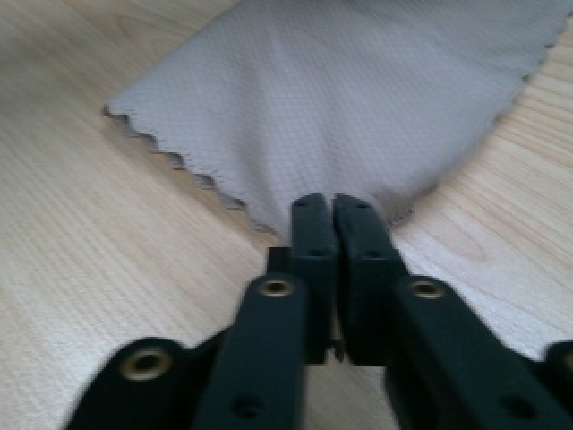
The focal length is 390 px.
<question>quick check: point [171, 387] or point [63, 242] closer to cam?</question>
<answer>point [171, 387]</answer>
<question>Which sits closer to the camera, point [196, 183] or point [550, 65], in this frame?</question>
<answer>point [196, 183]</answer>
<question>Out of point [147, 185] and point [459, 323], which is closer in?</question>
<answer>point [459, 323]</answer>
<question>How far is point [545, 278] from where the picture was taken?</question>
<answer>4.4 inches</answer>
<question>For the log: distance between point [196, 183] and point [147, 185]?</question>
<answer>0.8 inches</answer>
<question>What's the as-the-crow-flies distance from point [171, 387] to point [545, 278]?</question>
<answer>4.3 inches</answer>
